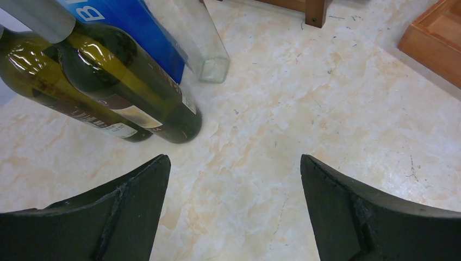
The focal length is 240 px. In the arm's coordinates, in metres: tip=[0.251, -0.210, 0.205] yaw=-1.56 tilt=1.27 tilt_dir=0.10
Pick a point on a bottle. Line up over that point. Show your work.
Bottle: pixel (111, 70)
Going straight down, the gripper lands at: (273, 196)
Error right in the picture ≈ -0.115 m
Error up in the picture ≈ 0.091 m
Picture right, in the arm's axes = (cos(yaw), sin(yaw)) = (cos(-1.56), sin(-1.56)) = (0.011, -1.000)
Picture up, in the arm's axes = (-sin(yaw), cos(yaw)) = (1.000, 0.011)
Move = error right × picture right + error up × picture up = -0.115 × (0.011, -1.000) + 0.091 × (1.000, 0.011) = (0.090, 0.116) m
Target = tip + move = (0.251, -0.210) + (0.090, 0.116) = (0.341, -0.094) m
Distance to move = √(0.090² + 0.116²) = 0.147 m
Lined up before moving (within 0.02 m)? 0.147 ≥ 0.02, so no
